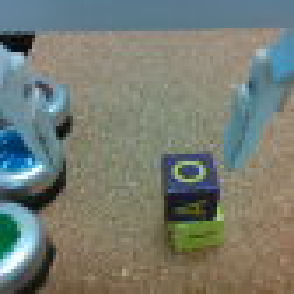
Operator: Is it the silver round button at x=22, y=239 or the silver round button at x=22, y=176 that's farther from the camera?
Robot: The silver round button at x=22, y=176.
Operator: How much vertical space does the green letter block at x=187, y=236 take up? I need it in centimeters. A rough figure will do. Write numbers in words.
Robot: Three centimetres.
